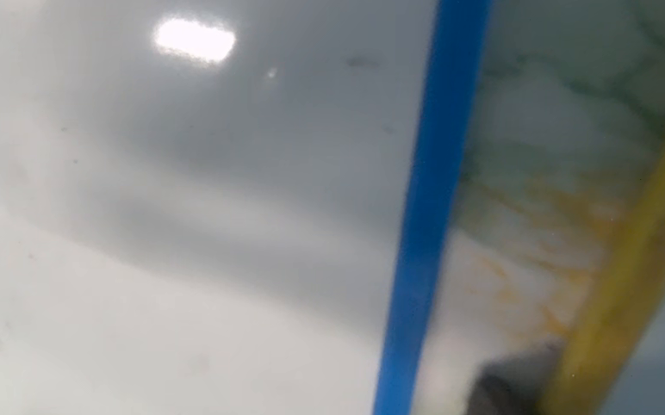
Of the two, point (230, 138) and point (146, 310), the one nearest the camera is point (230, 138).
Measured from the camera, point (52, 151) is 4.0 inches away.
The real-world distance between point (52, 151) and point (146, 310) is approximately 1.5 inches.
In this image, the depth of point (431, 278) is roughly 4.0 inches.
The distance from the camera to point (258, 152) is 3.7 inches.
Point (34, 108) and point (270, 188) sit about 1.8 inches from each other.
